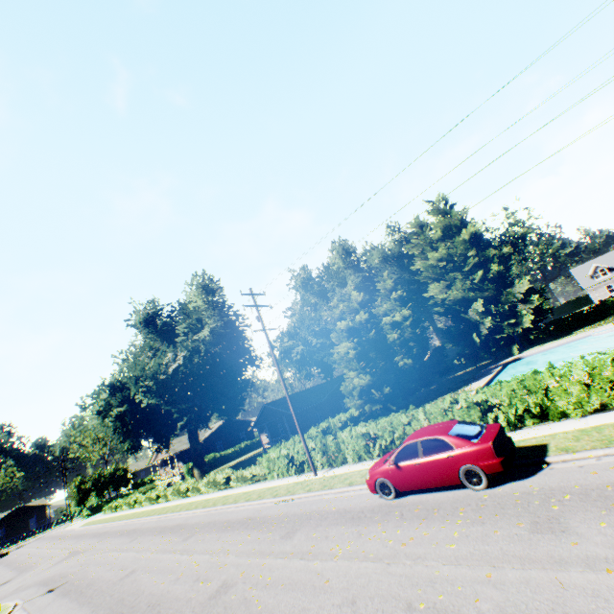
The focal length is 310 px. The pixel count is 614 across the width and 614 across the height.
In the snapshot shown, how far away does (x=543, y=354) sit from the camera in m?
33.6

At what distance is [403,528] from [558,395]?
7496 millimetres

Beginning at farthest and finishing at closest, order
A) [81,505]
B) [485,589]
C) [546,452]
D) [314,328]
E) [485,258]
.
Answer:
[81,505]
[314,328]
[485,258]
[546,452]
[485,589]

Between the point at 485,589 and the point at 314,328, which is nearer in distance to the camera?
the point at 485,589

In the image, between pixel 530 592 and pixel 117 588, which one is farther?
pixel 117 588

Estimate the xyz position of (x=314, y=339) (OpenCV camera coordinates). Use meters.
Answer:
(1.19, 5.30, 50.62)

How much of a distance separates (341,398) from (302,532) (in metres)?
30.1

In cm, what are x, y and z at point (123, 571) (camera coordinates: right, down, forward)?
(-848, 1220, 1417)

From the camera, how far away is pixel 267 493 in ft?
57.7

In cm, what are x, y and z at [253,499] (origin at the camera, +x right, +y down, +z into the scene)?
(-303, 1096, 1748)

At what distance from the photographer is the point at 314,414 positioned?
40.5 m

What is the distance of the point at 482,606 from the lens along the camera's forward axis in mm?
4836

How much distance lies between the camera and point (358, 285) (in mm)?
47281

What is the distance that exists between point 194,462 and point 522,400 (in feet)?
122

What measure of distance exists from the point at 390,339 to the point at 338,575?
31462 mm

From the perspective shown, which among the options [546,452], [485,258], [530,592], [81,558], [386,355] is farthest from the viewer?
[485,258]

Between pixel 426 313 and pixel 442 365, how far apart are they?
1437 inches

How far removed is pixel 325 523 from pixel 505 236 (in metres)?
45.8

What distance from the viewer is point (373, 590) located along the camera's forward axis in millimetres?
6199

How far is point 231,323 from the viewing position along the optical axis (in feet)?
142

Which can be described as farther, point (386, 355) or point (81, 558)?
point (386, 355)

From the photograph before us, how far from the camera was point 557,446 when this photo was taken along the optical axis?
29.4 ft

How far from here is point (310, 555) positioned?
863 cm
